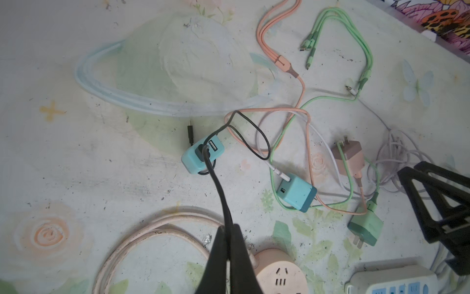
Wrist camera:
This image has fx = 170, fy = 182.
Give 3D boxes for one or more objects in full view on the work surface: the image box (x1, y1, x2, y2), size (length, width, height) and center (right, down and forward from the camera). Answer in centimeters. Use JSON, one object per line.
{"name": "blue charger", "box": [277, 173, 317, 213], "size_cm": [4.8, 4.0, 3.0], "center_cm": [9.3, 6.5, 26.4]}

